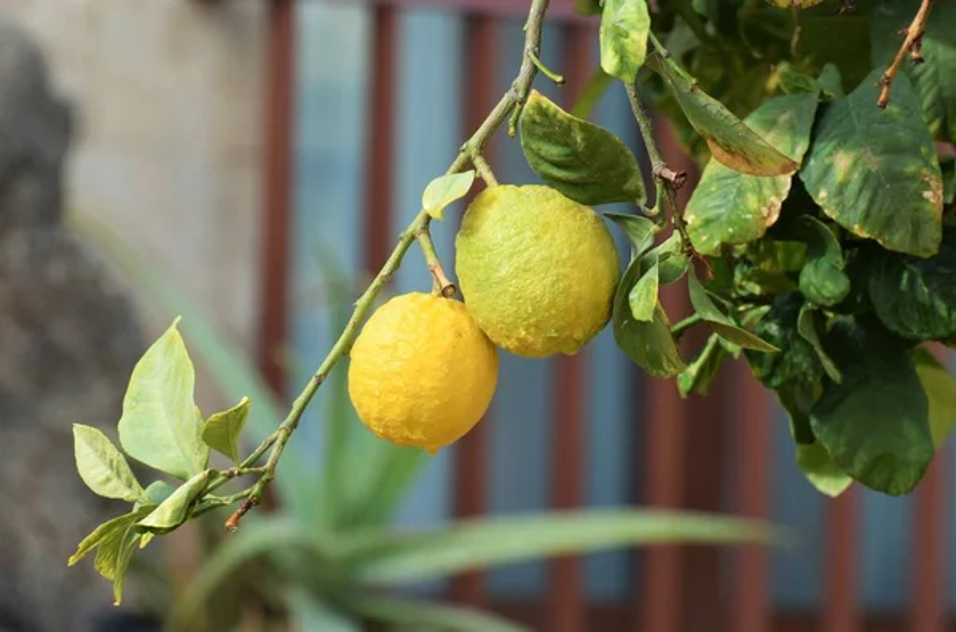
What's the actual width across the lemon stem seen at (435,263)? Use a full sentence.

The estimated width of the lemon stem seen at (435,263) is 0.2 inches.

What's the overall length of the lemon stem seen at (435,263)? Use a full sentence.

End to end, the lemon stem seen at (435,263) spans about 1.3 inches.

The length of the yellowing leaf seen at (163,409) is what? Use a full sentence.

The estimate for the length of the yellowing leaf seen at (163,409) is 2.5 inches.

What gripper opening do I need for the leaf with brown spot seen at (878,169)? Use a full sentence.

The leaf with brown spot seen at (878,169) is roughly 2.2 inches across.

Distance from the lemon stem seen at (435,263) to the lemon seen at (536,269)? Use a full sentence.

Taking depth into account, the lemon seen at (536,269) and the lemon stem seen at (435,263) are 1.8 inches apart.

Can you estimate how wide the lemon seen at (536,269) actually is? Use a full sentence.

A gripper closing on the lemon seen at (536,269) needs an opening of about 2.7 inches.

